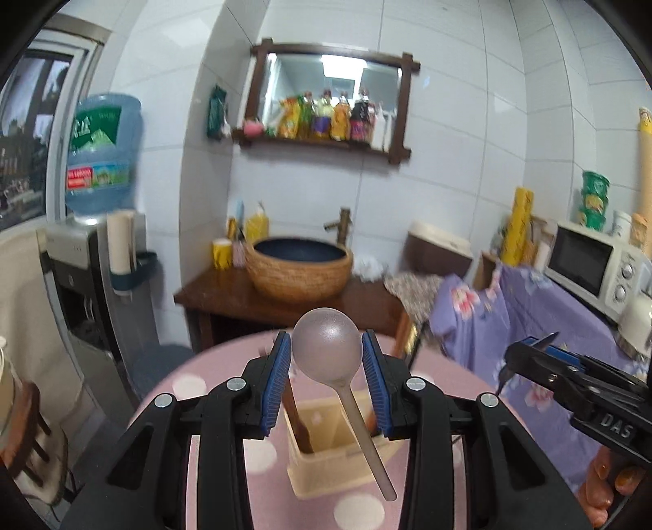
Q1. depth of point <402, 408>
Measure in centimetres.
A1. 7.0 cm.

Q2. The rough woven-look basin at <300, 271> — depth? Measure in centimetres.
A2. 71.3 cm.

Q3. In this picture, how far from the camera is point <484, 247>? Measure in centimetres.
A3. 110.7 cm.

